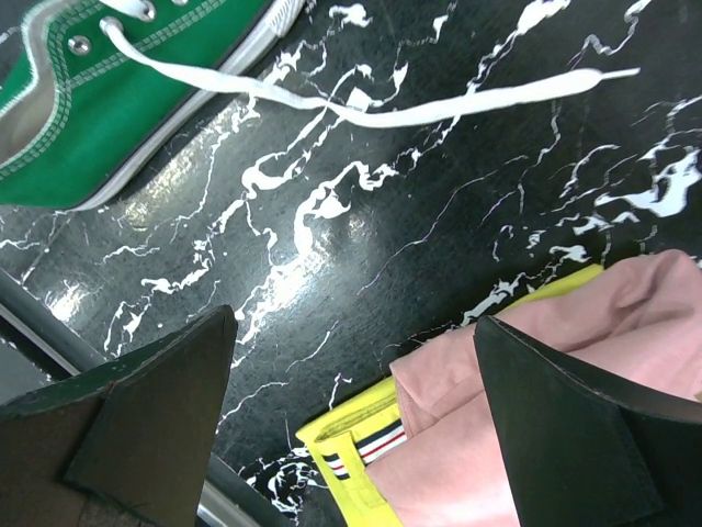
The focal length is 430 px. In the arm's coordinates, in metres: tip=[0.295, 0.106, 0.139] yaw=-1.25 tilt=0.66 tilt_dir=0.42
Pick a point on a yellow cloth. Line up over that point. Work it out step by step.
Yellow cloth: at (335, 434)
Going straight down, the gripper lands at: (369, 256)
Error right in the picture ~ -0.022 m
Error up in the picture ~ -0.114 m
Picture right, in the arm's axes = (cos(yaw), sin(yaw)) = (cos(-1.25), sin(-1.25)) = (0.315, -0.949)
Picture up, in the arm's axes = (-sin(yaw), cos(yaw)) = (0.949, 0.315)
Move = error right * picture right + error up * picture up = -0.022 * (0.315, -0.949) + (-0.114) * (0.949, 0.315) = (-0.115, -0.015) m
Target = tip + move = (0.295, 0.106) + (-0.115, -0.015) = (0.180, 0.091) m
Length of the move = sqrt((-0.115)**2 + (-0.015)**2) = 0.116 m
Lined up before the move (within 0.02 m)? 0.116 >= 0.02, so no
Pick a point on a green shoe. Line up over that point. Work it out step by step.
Green shoe: at (86, 114)
Going straight down, the gripper lands at: (369, 256)
Error right in the picture ~ -0.145 m
Error up in the picture ~ 0.084 m
Picture right, in the arm's axes = (cos(yaw), sin(yaw)) = (cos(-1.25), sin(-1.25)) = (0.315, -0.949)
Picture up, in the arm's axes = (-sin(yaw), cos(yaw)) = (0.949, 0.315)
Move = error right * picture right + error up * picture up = -0.145 * (0.315, -0.949) + 0.084 * (0.949, 0.315) = (0.034, 0.164) m
Target = tip + move = (0.295, 0.106) + (0.034, 0.164) = (0.329, 0.270) m
Length of the move = sqrt(0.034**2 + 0.164**2) = 0.167 m
Lined up before the move (within 0.02 m)? 0.167 >= 0.02, so no
